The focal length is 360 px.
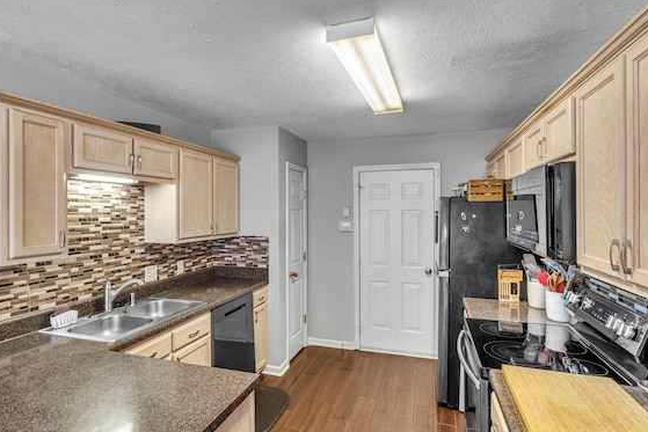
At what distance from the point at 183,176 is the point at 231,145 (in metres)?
0.90

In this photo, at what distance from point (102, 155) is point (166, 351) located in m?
1.23

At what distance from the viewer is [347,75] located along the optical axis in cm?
216

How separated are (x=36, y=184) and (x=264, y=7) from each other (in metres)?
1.40

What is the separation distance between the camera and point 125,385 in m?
1.33

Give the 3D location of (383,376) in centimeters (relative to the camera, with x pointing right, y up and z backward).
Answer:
(55, -152, -336)

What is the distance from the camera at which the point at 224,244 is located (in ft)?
11.7

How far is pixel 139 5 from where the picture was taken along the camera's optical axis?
54.1 inches

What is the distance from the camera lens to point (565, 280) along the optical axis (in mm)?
2218

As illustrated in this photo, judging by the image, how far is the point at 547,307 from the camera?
2230 mm

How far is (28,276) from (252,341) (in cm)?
171

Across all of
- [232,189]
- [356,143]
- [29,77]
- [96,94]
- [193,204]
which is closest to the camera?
[29,77]

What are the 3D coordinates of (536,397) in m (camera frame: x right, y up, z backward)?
(0.71, -0.61, -1.20)

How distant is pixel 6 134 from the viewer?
160 cm

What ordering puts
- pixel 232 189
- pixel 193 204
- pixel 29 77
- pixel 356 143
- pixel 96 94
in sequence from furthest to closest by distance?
pixel 356 143 → pixel 232 189 → pixel 193 204 → pixel 96 94 → pixel 29 77

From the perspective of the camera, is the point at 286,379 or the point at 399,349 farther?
the point at 399,349

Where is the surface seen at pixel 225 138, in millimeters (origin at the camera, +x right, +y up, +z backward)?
(-990, 779, -3542)

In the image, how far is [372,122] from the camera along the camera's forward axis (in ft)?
10.8

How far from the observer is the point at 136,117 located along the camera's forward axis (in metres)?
2.66

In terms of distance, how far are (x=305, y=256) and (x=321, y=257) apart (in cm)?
20

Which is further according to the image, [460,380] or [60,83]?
[460,380]

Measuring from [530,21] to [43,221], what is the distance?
2457 millimetres

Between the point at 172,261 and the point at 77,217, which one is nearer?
the point at 77,217
